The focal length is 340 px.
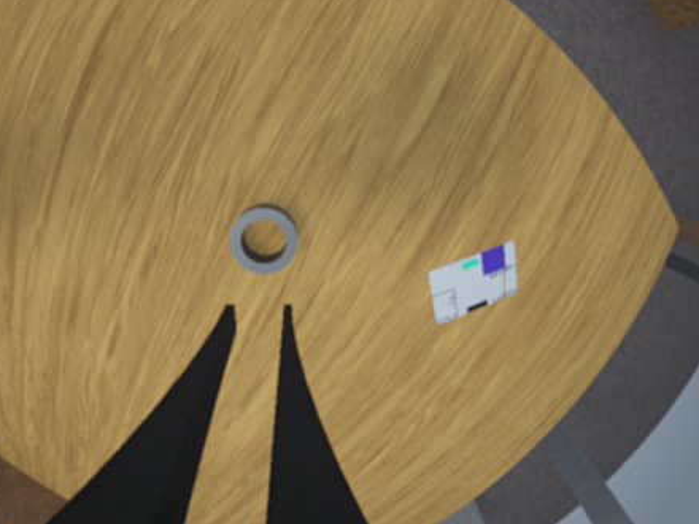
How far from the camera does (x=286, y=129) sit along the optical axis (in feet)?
0.718

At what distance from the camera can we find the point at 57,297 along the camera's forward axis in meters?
0.232

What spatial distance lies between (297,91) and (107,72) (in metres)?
0.149

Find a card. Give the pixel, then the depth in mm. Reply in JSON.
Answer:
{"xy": [474, 281], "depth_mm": 287}

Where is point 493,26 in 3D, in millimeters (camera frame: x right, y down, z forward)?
(125, -183, 212)

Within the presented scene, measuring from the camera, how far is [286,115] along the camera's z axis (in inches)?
8.47

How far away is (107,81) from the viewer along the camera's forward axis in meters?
0.180

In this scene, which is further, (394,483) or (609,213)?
(394,483)

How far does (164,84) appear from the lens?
0.191 metres

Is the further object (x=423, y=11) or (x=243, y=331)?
(x=243, y=331)

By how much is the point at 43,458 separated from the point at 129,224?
1.540 ft

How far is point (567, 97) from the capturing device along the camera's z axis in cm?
24.2

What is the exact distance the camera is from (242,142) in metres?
0.217

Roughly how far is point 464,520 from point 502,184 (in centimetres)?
210.8

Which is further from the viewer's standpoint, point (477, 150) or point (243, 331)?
point (243, 331)

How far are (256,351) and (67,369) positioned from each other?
0.220 metres

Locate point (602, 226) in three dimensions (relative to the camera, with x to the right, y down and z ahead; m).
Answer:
(0.276, -0.031, 0.297)

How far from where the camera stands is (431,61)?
0.710 ft
